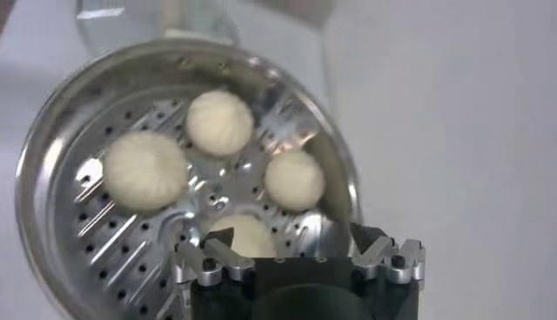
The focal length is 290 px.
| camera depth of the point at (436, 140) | 17.8 in |
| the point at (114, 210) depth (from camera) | 10.3 in |
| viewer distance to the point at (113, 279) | 9.5 in |
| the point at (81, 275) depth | 9.0 in |
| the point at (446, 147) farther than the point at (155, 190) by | 7.4 in |
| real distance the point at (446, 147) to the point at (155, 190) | 16.2 in |
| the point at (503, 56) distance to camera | 15.3 in |
